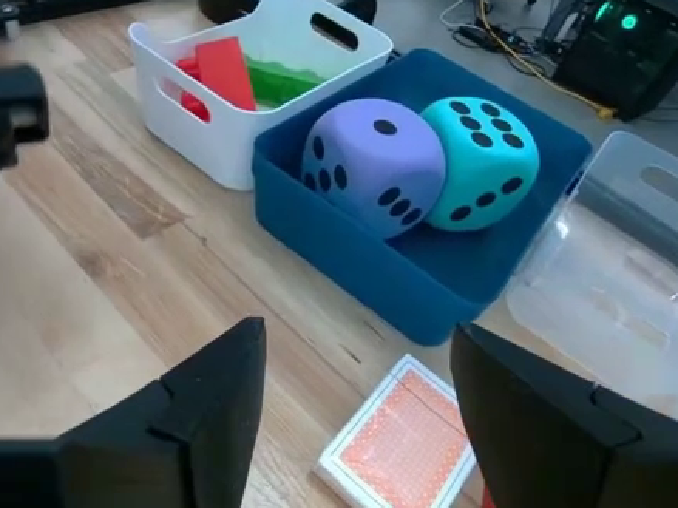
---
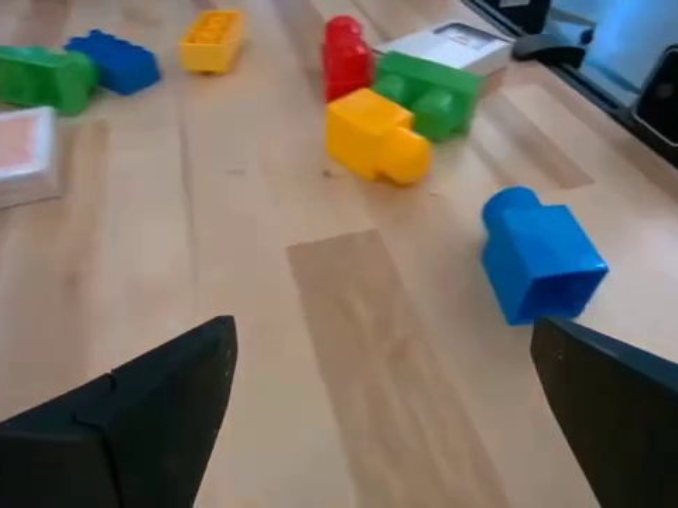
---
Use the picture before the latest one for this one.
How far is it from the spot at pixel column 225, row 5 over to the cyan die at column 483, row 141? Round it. My estimate is 0.34 m.
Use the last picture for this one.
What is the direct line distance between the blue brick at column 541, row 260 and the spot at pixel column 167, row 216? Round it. The distance is about 0.18 m.
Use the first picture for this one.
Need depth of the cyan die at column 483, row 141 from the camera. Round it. Estimated at 0.37 m.
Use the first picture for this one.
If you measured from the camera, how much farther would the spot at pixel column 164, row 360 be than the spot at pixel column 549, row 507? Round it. Estimated 0.22 m.
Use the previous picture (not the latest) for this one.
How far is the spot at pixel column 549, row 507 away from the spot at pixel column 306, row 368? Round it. Close to 0.25 m.
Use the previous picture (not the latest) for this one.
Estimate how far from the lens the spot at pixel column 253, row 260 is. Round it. Maybe 0.36 m.
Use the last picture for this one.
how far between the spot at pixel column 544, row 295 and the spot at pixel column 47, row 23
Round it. approx 0.47 m
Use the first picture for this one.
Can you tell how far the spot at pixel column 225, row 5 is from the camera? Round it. Its depth is about 0.53 m.
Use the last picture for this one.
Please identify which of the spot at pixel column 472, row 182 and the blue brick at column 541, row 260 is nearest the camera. Closer: the blue brick at column 541, row 260
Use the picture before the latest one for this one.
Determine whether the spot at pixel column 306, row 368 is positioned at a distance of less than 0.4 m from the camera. yep
